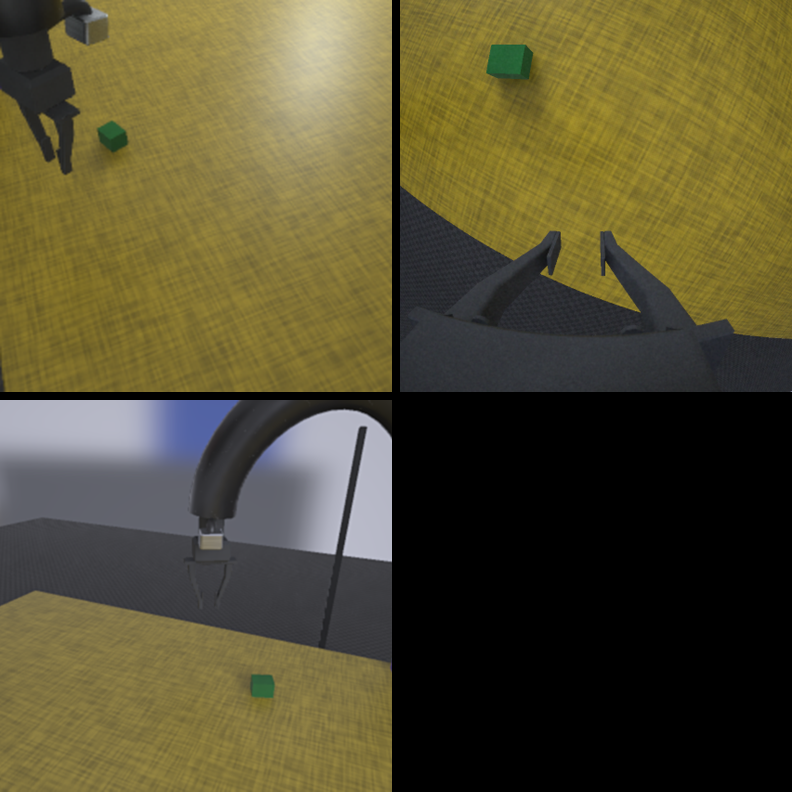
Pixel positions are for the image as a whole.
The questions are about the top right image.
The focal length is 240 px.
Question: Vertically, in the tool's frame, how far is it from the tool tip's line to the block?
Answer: 5 inches up.

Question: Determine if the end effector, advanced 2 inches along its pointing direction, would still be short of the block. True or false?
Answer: True.

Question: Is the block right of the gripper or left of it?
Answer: Left.

